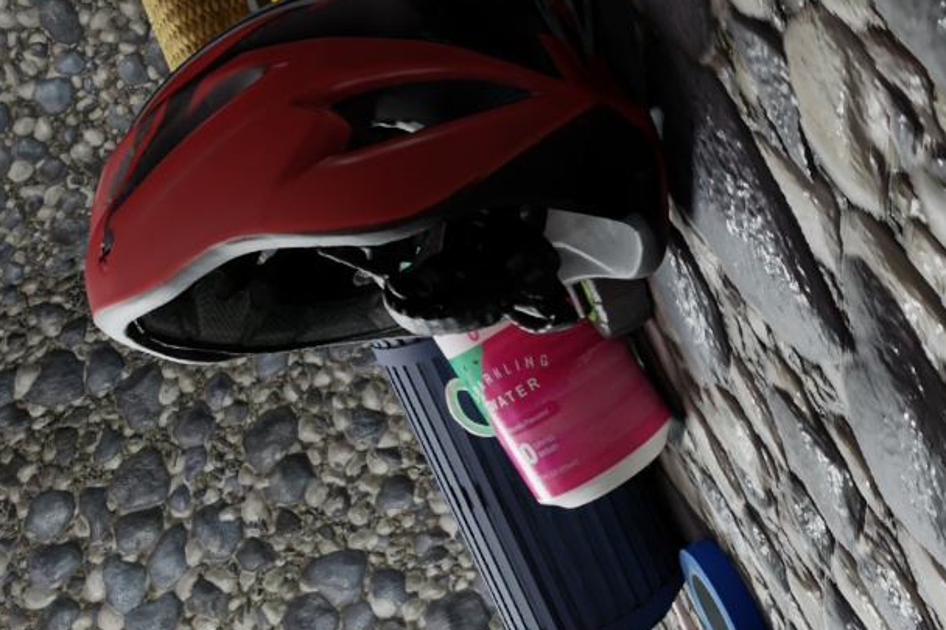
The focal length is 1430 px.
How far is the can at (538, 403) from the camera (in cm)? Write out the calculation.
Edges: (451, 413), (672, 415)
True size ~ 12.2 cm
Size in the image = sqrt((672 - 451)**2 + (415 - 413)**2) = 221 px
Distance = focal length * true size / size in the image = 1430 * 12.2 / 221 = 78.9 cm
